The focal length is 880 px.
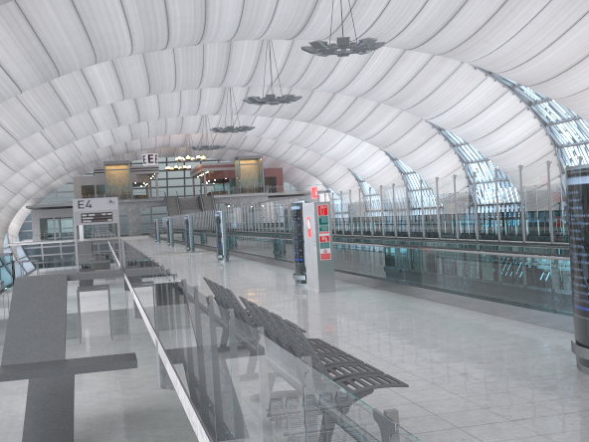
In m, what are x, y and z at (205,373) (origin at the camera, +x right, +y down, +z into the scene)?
(-0.64, 1.11, 6.49)

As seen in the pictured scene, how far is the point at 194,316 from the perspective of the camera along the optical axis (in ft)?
23.1

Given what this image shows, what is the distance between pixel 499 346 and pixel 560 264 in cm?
166

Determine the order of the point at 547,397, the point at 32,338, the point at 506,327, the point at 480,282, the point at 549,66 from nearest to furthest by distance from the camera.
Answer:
1. the point at 547,397
2. the point at 506,327
3. the point at 480,282
4. the point at 32,338
5. the point at 549,66

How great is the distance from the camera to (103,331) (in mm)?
56255

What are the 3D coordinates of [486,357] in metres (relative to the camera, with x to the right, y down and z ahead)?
(1.97, 1.41, 8.99)

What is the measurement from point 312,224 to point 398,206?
3.95 m

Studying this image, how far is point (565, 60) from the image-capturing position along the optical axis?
50.4 metres

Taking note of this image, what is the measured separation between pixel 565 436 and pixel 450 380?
217 centimetres

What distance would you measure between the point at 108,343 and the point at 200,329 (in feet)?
147

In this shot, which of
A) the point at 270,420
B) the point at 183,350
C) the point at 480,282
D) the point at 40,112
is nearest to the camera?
the point at 270,420

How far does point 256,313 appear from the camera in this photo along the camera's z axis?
731 centimetres

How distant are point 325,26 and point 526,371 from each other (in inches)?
1694

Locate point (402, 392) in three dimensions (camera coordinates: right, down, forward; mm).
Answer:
(933, 1481, 7578)

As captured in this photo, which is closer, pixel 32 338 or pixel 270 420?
pixel 270 420

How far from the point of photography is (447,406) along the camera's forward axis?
6.93m

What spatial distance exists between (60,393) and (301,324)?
18.3 m

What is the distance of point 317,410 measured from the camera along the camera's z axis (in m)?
2.99

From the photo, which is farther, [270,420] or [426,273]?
[426,273]

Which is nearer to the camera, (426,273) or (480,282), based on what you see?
(480,282)

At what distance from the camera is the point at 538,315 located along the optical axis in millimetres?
11041

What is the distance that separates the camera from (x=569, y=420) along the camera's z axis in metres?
6.21

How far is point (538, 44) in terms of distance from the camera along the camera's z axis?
49.6 meters
